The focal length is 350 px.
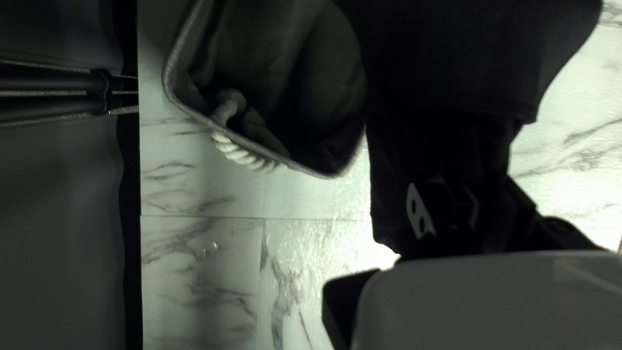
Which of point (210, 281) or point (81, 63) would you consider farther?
point (210, 281)

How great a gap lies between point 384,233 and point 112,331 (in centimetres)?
43.3

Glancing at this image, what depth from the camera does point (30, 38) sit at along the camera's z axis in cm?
26.7

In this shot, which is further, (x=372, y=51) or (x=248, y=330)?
(x=248, y=330)

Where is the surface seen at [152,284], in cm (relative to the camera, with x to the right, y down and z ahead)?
(-21.4, 13.5, 46.8)

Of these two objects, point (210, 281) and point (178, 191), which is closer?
point (178, 191)

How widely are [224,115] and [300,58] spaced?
12.9 centimetres

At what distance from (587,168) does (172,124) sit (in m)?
0.630

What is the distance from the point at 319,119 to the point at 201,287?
279mm

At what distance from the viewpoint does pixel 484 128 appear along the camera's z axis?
0.141m

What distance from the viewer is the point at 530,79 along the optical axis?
135 millimetres

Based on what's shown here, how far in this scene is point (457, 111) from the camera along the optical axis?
14.0 cm

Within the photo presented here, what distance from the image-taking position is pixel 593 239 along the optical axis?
596mm

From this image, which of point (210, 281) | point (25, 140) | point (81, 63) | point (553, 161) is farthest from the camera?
point (553, 161)

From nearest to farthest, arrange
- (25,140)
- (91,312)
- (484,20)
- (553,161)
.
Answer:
(484,20) < (25,140) < (91,312) < (553,161)

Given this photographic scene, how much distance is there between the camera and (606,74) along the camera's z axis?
0.525m

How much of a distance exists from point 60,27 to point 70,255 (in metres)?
0.214

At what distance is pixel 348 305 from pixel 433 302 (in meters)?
0.030

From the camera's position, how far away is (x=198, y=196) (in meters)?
0.453

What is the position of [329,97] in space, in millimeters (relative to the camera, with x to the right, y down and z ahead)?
(21, -108, 437)

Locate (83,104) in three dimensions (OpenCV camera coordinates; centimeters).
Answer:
(-22.9, -7.9, 34.8)

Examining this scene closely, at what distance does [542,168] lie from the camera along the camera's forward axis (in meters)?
0.544

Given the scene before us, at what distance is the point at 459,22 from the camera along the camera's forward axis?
127 millimetres
